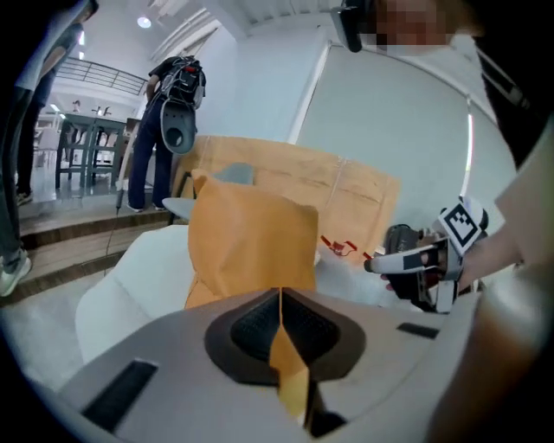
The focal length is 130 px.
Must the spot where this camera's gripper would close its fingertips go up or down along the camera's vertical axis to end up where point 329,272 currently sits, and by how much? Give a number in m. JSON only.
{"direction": "down", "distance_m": 0.150}

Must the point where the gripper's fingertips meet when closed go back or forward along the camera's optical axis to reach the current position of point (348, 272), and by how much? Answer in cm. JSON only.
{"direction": "forward", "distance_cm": 46.2}

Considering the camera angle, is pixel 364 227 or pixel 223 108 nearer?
pixel 364 227

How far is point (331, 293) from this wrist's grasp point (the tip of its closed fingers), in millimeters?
444

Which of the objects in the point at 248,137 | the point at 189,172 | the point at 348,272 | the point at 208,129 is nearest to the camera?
the point at 348,272

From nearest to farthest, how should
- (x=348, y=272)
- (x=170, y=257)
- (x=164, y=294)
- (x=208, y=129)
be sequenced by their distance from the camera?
(x=164, y=294) → (x=170, y=257) → (x=348, y=272) → (x=208, y=129)

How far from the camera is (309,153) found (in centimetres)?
80.3

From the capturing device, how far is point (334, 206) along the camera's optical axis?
0.80 metres

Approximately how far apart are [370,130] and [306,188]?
2.533 ft

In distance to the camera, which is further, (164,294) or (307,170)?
(307,170)

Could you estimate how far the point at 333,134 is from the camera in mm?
909

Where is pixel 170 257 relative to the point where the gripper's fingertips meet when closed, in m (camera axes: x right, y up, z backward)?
(-0.273, -0.035, -0.150)

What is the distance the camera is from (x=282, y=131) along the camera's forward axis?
2.874 feet

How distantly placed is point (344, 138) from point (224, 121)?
1.10 m

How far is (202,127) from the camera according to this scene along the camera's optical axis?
111.6 cm

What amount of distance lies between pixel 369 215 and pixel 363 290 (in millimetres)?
454

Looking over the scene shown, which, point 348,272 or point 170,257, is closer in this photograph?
point 170,257

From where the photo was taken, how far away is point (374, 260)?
0.18 m

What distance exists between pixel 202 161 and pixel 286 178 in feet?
2.87

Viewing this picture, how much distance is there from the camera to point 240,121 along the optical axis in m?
0.97

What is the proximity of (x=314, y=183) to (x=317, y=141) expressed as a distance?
447 mm

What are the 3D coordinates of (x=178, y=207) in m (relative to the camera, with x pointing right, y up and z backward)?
(-0.542, 0.077, -0.609)

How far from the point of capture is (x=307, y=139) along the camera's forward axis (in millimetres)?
979

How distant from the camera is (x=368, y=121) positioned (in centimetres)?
79.3

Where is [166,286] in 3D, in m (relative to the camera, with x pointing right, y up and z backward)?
(-0.254, -0.149, -0.224)

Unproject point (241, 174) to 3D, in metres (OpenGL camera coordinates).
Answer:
(-0.274, 0.347, -0.910)

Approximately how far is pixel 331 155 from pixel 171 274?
0.97 metres
